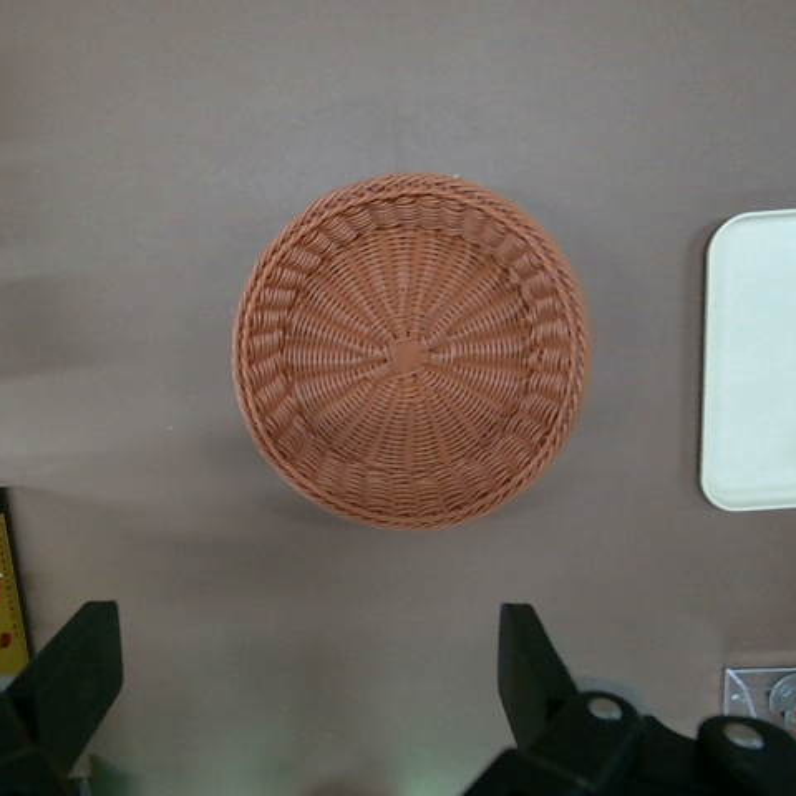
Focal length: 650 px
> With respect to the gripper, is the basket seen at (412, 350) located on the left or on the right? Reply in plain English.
The lateral correction needed for the basket seen at (412, 350) is to the right.
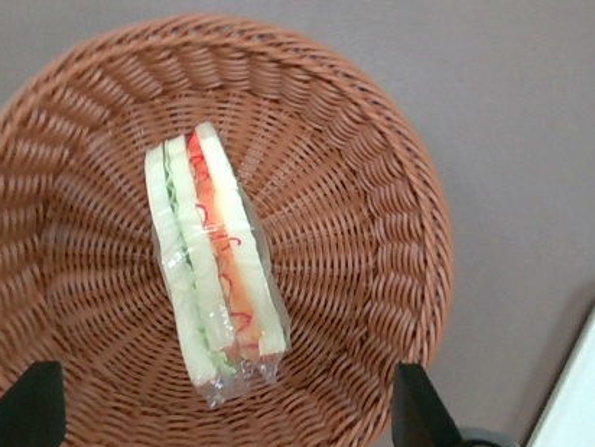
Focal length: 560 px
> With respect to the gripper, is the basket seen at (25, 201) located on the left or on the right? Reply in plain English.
The lateral correction needed for the basket seen at (25, 201) is to the left.
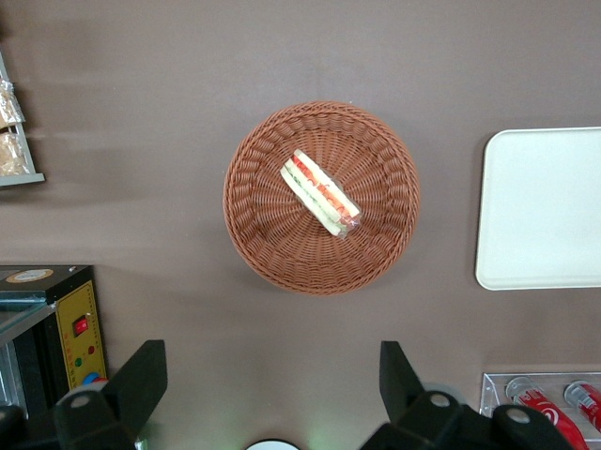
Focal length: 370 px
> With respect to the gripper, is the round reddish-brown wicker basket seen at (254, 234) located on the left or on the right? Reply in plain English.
The lateral correction needed for the round reddish-brown wicker basket seen at (254, 234) is to the left.
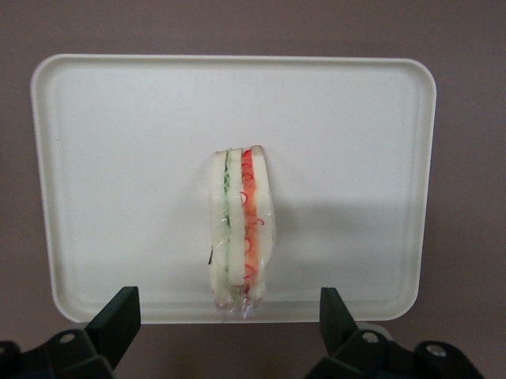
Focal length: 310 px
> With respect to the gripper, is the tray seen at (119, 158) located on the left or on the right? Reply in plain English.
The lateral correction needed for the tray seen at (119, 158) is to the left.
